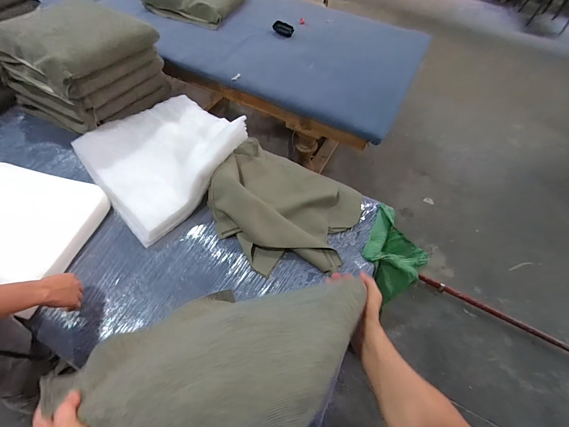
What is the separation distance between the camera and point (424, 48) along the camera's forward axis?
4.392 ft

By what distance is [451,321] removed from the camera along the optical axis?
1.419m

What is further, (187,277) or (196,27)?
(196,27)

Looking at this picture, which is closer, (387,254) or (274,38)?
(387,254)

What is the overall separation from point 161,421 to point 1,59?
4.403 feet

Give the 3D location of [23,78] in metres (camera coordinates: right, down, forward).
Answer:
(-0.951, -0.491, 1.009)

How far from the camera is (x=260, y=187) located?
103.4 cm

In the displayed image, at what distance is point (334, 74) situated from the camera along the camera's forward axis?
124.7 cm

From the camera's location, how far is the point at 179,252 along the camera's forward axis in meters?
0.872

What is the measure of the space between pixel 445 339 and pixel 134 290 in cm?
141.6

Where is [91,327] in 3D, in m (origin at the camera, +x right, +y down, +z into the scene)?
(-0.516, 0.303, 0.741)

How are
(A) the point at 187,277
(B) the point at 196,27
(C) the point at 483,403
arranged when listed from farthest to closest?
(B) the point at 196,27 → (C) the point at 483,403 → (A) the point at 187,277

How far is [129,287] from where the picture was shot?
809mm

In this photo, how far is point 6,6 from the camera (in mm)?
1294

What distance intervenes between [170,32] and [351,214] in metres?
1.274

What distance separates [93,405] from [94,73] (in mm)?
996

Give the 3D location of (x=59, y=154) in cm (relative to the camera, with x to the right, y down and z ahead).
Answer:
(-85.1, -22.3, 105.1)

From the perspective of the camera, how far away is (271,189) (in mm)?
1022

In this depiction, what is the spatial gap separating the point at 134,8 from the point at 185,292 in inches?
62.29

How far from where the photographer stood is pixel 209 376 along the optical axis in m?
0.337

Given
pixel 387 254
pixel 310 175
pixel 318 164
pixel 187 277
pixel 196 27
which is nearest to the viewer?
pixel 187 277

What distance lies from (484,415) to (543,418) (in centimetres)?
24.2

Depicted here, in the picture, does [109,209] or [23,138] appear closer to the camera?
[109,209]
